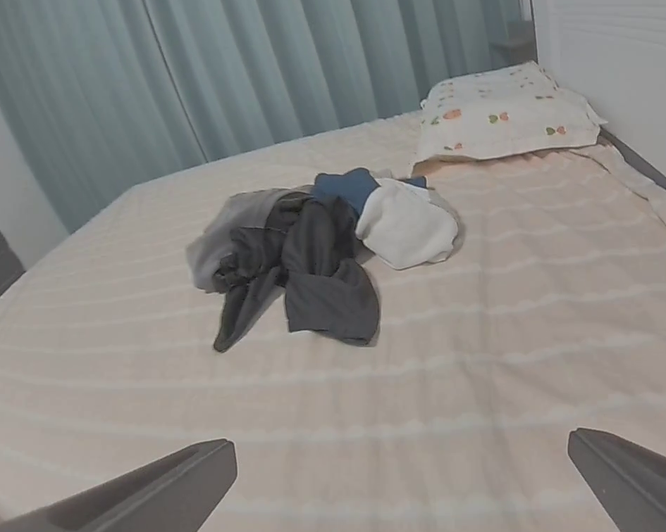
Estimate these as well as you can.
Operator: How much deeper does the point at (73, 86) sit in the image than the point at (72, 376)? [meters] No need to be exact.
Robot: The point at (73, 86) is farther by 1.28 metres.
Operator: distance camera the point at (358, 48)
[meters] No need to be exact.
Robot: Somewhere near 1.48 metres.
Operator: How far are the point at (533, 185) and the point at (616, 66) from each other? [meters] No need to be exact.
Robot: 0.31 metres or so.
Operator: distance from camera to the point at (616, 66)? [meters] No need to be exact.
Robot: Maybe 0.52 metres.
